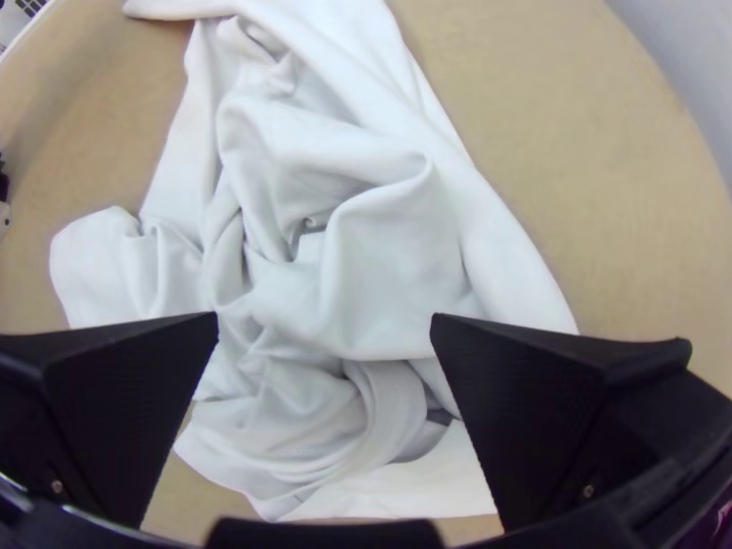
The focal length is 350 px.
true distance point 434,45 to point 491,13:
7.2 cm
deeper of point 467,355 and point 229,28:
Point 229,28
point 341,423 observed depth:
15.9 cm
